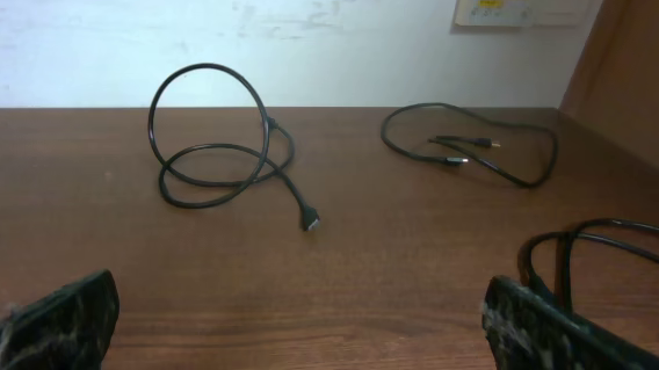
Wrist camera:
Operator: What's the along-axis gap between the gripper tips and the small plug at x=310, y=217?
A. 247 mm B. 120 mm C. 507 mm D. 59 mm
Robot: A
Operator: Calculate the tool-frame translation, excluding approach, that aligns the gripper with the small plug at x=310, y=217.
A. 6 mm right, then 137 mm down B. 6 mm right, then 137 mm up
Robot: A
